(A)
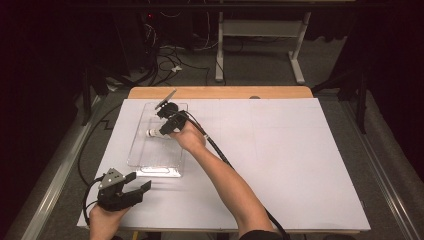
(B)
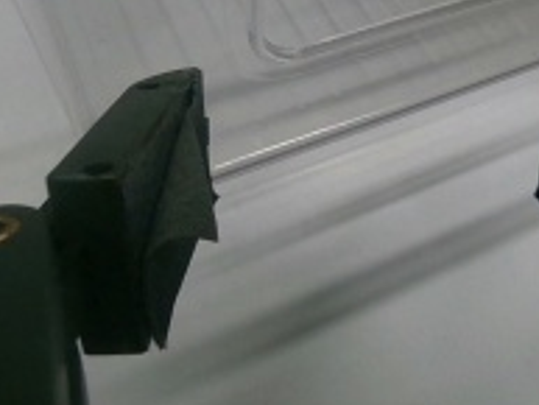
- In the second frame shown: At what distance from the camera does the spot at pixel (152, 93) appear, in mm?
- About 96 mm.
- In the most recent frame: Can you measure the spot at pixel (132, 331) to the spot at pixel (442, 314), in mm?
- About 78 mm.
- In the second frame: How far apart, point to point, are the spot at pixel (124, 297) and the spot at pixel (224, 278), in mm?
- About 60 mm.
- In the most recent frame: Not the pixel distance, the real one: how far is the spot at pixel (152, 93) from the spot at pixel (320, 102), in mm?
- About 71 mm.
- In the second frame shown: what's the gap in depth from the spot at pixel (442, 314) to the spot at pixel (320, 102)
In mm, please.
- About 24 mm.
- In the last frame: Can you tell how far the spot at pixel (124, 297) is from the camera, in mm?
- About 79 mm.
